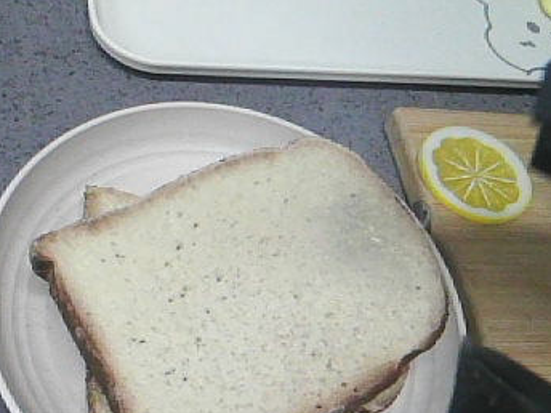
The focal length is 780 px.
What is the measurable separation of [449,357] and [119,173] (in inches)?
6.36

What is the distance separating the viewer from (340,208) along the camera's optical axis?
312 millimetres

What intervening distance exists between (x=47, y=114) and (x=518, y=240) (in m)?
0.232

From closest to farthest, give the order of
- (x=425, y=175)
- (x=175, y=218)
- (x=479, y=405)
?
(x=479, y=405), (x=175, y=218), (x=425, y=175)

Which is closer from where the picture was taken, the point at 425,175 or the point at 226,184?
the point at 226,184

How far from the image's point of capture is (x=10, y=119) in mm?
360

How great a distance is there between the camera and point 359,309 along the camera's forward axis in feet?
0.966

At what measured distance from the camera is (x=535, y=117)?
247mm

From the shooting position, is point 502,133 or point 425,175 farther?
point 502,133

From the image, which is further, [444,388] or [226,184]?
[444,388]

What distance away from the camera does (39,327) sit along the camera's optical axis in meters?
0.301

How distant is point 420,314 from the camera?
30.0 centimetres

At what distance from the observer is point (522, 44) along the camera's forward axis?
511mm

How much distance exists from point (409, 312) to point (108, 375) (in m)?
0.114

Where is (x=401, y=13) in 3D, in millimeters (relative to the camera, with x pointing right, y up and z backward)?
(76, 118, -494)

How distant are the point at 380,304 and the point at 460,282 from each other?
81 millimetres

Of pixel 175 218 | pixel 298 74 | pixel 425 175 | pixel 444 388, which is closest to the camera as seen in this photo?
pixel 175 218

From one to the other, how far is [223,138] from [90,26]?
10.5 cm

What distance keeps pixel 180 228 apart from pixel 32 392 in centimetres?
8.1

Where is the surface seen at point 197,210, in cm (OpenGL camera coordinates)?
(-2.9, -0.2, -29.7)

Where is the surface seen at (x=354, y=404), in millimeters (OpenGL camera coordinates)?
(28, -70, -284)

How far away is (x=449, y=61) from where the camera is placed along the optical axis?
0.480 metres

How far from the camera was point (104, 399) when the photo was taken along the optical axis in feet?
0.913
